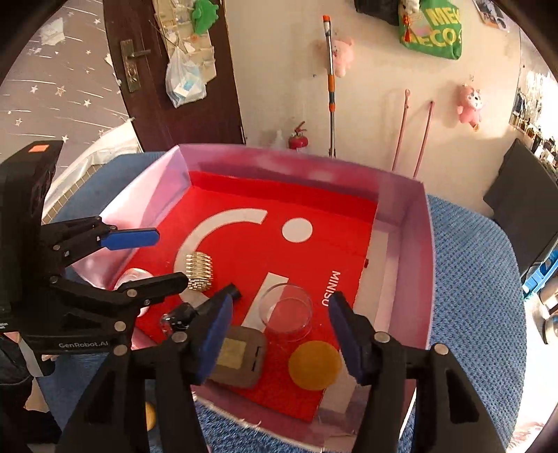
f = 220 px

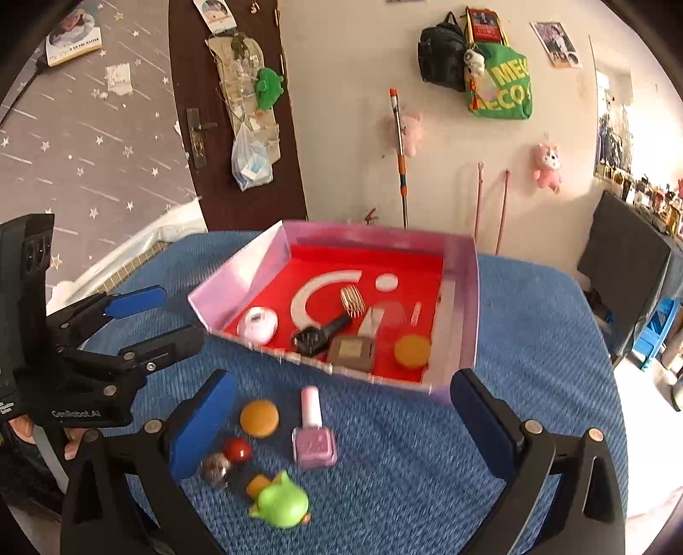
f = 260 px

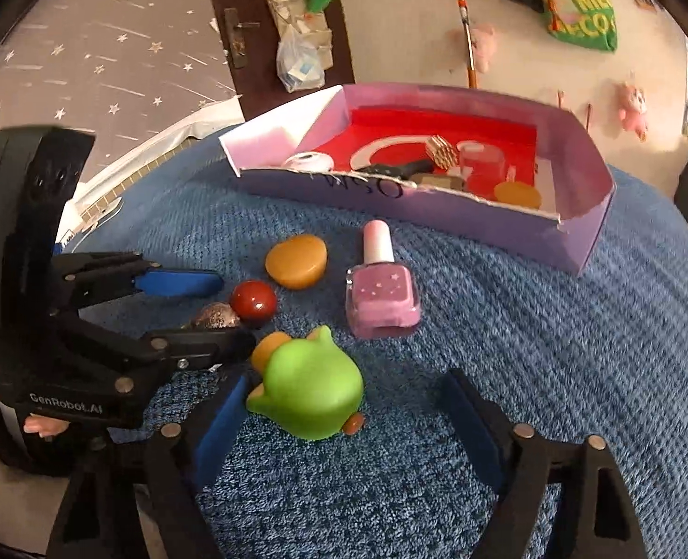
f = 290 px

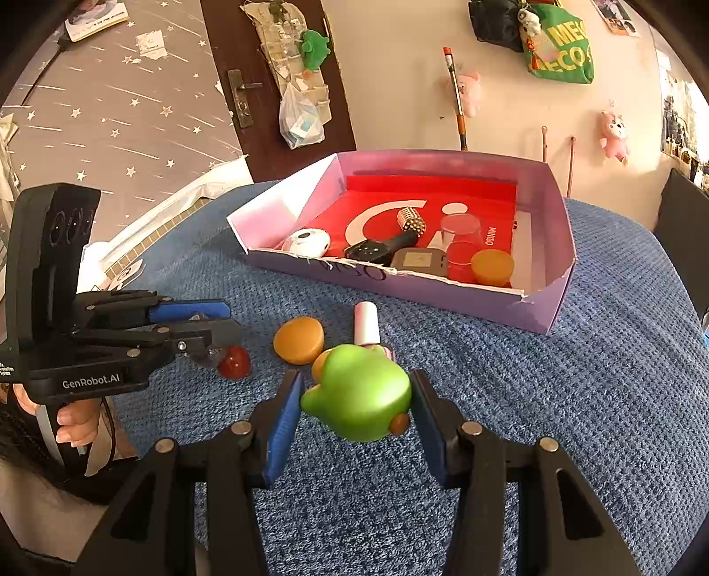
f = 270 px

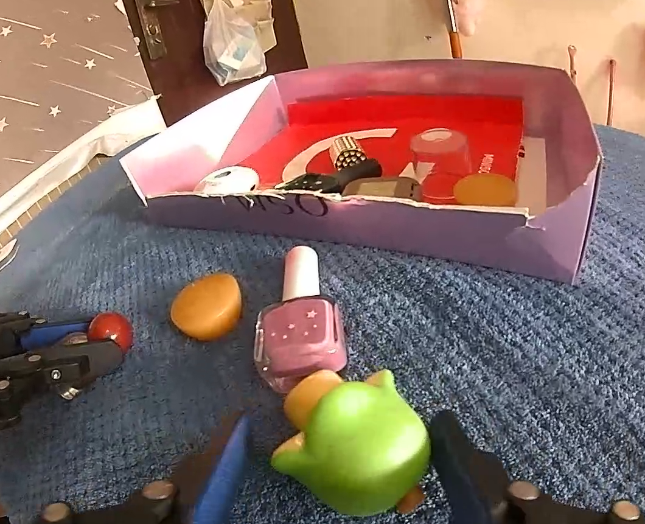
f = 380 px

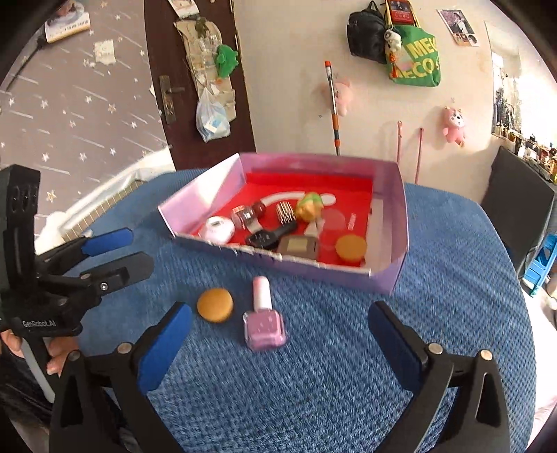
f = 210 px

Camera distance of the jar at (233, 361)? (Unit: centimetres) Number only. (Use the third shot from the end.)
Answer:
15.6
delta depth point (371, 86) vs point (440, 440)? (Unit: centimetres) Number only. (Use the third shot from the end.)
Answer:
103.1
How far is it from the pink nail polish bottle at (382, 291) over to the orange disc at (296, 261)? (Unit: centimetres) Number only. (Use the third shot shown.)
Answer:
5.6
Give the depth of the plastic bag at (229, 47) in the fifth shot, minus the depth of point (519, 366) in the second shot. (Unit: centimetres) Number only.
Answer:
73.9
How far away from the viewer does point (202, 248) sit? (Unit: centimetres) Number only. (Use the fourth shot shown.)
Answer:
39.7
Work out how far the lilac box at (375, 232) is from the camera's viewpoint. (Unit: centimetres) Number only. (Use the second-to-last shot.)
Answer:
19.2
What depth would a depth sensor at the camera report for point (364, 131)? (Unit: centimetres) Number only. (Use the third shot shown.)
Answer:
35.9
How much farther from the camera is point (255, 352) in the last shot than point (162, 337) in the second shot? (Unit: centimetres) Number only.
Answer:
5.1
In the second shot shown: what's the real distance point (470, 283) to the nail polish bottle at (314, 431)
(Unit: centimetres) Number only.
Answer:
24.7
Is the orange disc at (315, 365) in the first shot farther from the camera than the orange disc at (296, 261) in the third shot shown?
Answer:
no
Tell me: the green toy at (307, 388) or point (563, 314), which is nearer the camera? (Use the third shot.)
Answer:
green toy at (307, 388)
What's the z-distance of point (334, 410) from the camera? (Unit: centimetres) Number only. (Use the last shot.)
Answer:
12.4
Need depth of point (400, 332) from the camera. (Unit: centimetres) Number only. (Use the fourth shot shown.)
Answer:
19.3
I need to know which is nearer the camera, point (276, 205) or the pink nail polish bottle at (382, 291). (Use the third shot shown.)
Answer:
pink nail polish bottle at (382, 291)
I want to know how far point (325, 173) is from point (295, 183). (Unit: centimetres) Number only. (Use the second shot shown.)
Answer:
19.4
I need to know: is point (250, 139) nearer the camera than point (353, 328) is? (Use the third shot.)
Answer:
no
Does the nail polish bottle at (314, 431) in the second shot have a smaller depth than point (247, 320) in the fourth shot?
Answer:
yes
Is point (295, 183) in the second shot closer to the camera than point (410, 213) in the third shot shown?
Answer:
no
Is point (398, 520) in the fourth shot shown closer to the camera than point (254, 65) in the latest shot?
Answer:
yes
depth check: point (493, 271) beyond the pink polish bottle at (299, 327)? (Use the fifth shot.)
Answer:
yes
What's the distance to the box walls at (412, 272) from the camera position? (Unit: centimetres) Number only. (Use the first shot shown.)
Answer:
15.1
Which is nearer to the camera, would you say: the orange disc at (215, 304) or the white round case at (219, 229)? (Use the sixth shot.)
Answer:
orange disc
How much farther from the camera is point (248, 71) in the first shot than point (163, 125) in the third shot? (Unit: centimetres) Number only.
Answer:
43.3
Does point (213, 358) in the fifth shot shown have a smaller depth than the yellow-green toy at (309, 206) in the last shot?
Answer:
yes
